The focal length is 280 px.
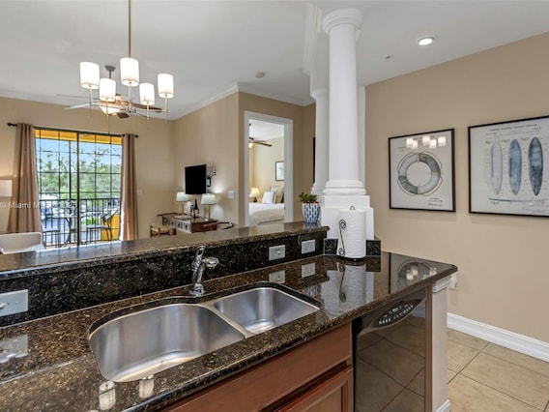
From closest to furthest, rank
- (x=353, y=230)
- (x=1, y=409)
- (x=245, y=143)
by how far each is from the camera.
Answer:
(x=1, y=409), (x=353, y=230), (x=245, y=143)

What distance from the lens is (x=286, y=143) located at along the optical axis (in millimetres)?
4986

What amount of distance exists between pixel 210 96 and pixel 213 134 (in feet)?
2.09

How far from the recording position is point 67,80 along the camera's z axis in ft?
13.1

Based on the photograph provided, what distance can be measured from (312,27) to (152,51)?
72.0 inches

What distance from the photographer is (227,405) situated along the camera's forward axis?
73 centimetres

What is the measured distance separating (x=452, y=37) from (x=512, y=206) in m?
1.59

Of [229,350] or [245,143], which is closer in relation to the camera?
[229,350]

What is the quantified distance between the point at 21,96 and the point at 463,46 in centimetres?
634

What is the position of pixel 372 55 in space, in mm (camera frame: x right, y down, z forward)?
(962, -1484, 2861)

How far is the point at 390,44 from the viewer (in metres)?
2.67

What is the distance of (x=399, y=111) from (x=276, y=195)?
482 centimetres

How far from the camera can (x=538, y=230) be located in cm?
253

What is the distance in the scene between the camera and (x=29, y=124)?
4.74 meters

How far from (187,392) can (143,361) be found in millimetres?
503

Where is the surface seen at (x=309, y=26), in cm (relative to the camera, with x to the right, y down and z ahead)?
(31, -160, 256)

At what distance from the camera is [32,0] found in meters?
2.28

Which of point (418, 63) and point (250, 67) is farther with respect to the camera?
point (250, 67)

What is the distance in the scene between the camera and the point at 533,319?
254 cm

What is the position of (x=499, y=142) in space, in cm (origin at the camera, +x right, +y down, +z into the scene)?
(205, -58, 270)

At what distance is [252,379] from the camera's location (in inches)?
30.5

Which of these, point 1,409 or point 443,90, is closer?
point 1,409

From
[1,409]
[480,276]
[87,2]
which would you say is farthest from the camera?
[480,276]
